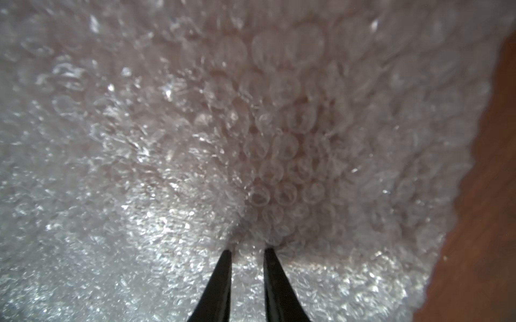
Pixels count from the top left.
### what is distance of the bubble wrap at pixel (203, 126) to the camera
70 millimeters

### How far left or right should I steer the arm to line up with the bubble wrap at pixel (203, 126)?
Left by 19 millimeters

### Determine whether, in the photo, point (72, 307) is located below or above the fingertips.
Below

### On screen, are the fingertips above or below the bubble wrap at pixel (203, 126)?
Below

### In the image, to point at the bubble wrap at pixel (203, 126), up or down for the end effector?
Up

